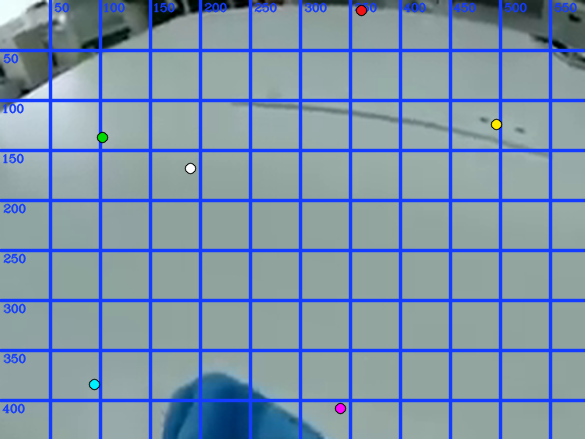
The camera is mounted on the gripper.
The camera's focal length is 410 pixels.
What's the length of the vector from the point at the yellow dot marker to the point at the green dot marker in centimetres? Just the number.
37.3
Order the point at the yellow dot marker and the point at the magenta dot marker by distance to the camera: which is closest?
point at the magenta dot marker
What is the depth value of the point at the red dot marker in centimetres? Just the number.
79.9
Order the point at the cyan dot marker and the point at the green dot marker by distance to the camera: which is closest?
point at the cyan dot marker
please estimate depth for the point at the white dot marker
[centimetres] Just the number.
29.5
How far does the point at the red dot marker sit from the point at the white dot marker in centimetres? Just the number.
69.4
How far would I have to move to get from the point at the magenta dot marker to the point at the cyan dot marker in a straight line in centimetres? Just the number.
10.7
